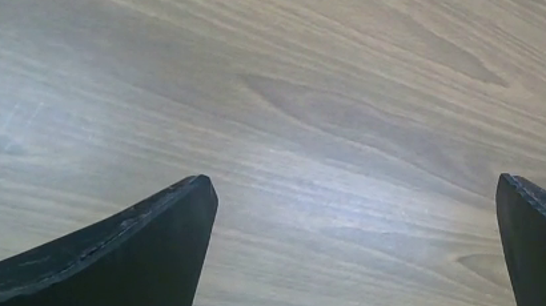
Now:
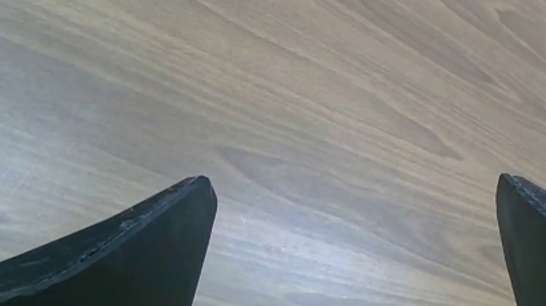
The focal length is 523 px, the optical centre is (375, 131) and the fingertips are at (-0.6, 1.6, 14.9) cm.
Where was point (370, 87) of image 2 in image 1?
[405, 8]
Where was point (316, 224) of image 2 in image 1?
[350, 155]
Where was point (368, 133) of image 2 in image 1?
[403, 58]
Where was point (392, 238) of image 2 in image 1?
[432, 170]
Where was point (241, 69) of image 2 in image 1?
out of view
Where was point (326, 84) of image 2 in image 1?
[356, 5]
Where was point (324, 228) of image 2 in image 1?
[359, 159]
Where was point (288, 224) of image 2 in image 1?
[320, 155]
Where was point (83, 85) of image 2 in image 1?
[92, 10]
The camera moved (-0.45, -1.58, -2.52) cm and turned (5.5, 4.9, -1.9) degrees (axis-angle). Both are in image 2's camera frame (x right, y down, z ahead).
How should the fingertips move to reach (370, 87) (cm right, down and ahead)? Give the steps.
In image 1: (405, 8)
Lens distortion: small
Without the rotation = (405, 8) rotated by (-5.5, -4.9, 1.9) degrees = (363, 60)
Shift in y = 60 - 87 = -27 px
Pixels from centre = 60 - 131 = -71 px
Depth = (focal length × move down - pixels from centre × move ahead) / shift = (523 × (-1.58) - (-71) × (-2.52)) / (-27) = (-826.34 - 178.92) / (-27) = -1005.26 / (-27) = 37.2 cm
Right of the camera = (x - centre x) × depth / focal length = (370 - 375) × 37.2 / 523 = -0.4 cm
Down from the camera = (y - centre y) × depth / focal length = (87 - 131) × 37.2 / 523 = -3.1 cm
From the fingertips = (right, down, depth) - fingertips = (-0.4, -3.1, 37.2) - (-0.6, 1.6, 14.9) = (0.2, -4.7, 22.3) cm
Between the fingers? no
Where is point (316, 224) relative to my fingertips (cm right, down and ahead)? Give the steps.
In image 1: (350, 155)
Lens distortion: small
Without the rotation = (350, 155) rotated by (-5.5, -4.9, 1.9) degrees = (303, 204)
Shift in y = 204 - 224 = -20 px
Pixels from centre = 204 - 131 = 73 px
Depth = (focal length × move down - pixels from centre × move ahead) / shift = (523 × (-1.58) - 73 × (-2.52)) / (-20) = (-826.34 - (-183.96)) / (-20) = -642.38 / (-20) = 32.1 cm
Right of the camera = (x - centre x) × depth / focal length = (316 - 375) × 32.1 / 523 = -3.6 cm
Down from the camera = (y - centre y) × depth / focal length = (224 - 131) × 32.1 / 523 = 5.7 cm
From the fingertips = (right, down, depth) - fingertips = (-3.6, 5.7, 32.1) - (-0.6, 1.6, 14.9) = (-3.0, 4.1, 17.2) cm
Between the fingers? no
